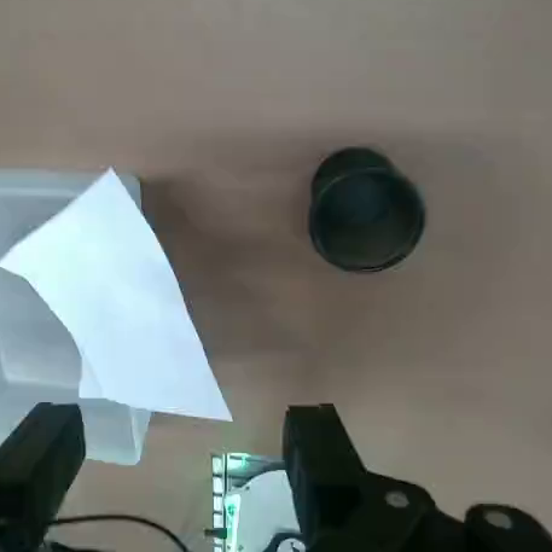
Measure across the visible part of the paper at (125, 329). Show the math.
True size ≈ 21.3 cm
Endpoints: (55, 215), (178, 413)
Size in the image = √((178 - 55)² + (413 - 215)²) = 233 px
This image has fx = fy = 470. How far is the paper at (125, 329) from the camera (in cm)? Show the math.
Depth = focal length · true size / size in the image = 470 · 21.3 / 233 = 43.0 cm
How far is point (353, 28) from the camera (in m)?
0.397
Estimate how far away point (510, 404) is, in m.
0.532
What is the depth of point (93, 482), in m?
0.713
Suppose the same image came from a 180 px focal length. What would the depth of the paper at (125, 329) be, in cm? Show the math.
Depth = focal length · true size / size in the image = 180 · 21.3 / 233 = 16.5 cm
